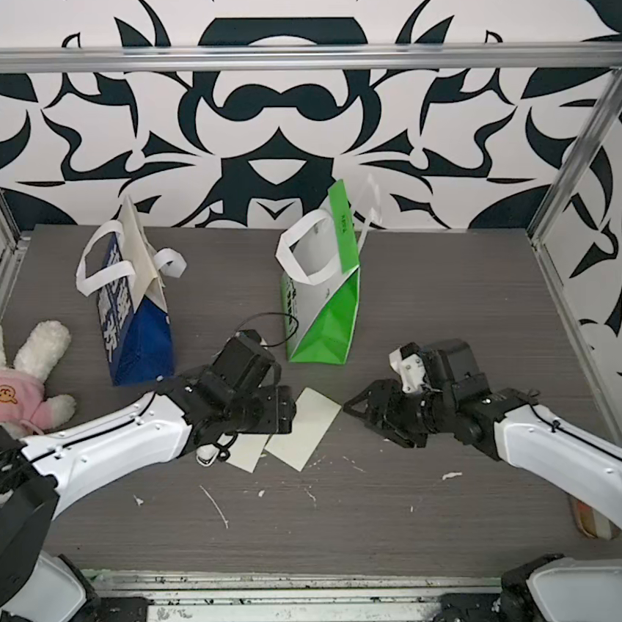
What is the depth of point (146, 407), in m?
0.572
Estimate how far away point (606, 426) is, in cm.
97.0
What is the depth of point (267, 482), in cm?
88.3
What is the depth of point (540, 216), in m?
1.224
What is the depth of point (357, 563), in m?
0.812
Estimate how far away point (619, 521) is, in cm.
49.3
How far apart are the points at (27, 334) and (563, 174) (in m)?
1.088
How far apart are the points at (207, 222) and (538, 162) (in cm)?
70.8
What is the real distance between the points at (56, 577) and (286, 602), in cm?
35.7
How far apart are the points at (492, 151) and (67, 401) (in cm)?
94.2
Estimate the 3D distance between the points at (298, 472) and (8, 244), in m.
0.826
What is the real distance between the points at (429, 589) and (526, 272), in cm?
68.6
